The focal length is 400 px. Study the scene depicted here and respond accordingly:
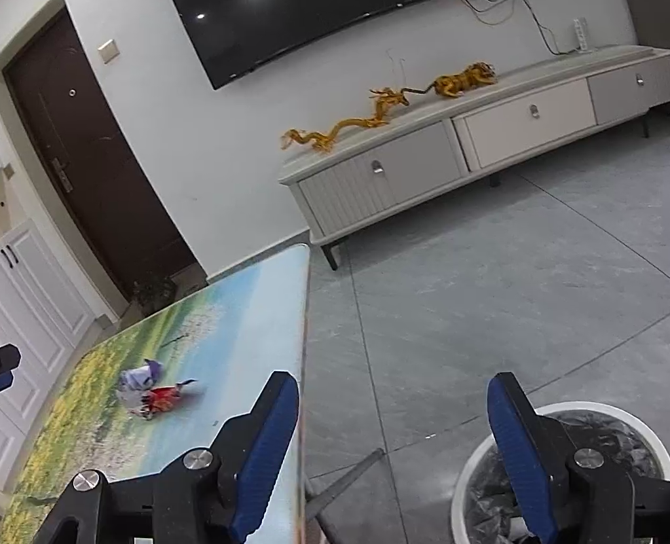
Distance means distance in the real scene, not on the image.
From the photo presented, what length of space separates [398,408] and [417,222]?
892 mm

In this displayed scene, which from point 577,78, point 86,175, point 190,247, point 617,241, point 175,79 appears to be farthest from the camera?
point 86,175

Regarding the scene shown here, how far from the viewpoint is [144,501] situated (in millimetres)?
71

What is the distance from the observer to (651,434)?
0.308 metres

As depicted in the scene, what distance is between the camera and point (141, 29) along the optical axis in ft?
4.402

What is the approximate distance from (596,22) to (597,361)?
5.468 feet

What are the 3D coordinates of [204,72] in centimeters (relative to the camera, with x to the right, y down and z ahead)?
(-55.8, -80.6, 145.2)

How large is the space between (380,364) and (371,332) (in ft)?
0.459

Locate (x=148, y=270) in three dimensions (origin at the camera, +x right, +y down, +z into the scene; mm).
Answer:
(-1278, -17, 2544)

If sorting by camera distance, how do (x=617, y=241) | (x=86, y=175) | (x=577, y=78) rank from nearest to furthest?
1. (x=617, y=241)
2. (x=577, y=78)
3. (x=86, y=175)

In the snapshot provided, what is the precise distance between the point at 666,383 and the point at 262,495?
2.680ft

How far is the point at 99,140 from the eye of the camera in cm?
212.5

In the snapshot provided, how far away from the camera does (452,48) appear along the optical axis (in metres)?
1.433

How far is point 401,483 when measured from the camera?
2.310 ft

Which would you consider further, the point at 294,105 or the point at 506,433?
the point at 294,105

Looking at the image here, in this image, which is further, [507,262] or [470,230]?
[470,230]

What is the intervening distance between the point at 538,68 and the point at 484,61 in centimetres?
23.5

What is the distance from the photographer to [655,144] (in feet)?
4.111

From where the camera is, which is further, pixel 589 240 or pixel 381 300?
pixel 381 300

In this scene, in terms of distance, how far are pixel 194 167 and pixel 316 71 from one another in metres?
0.651

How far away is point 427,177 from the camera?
1.407 m

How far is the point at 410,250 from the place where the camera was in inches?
55.78

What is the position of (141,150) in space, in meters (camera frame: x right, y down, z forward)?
(-0.874, -0.531, 1.596)
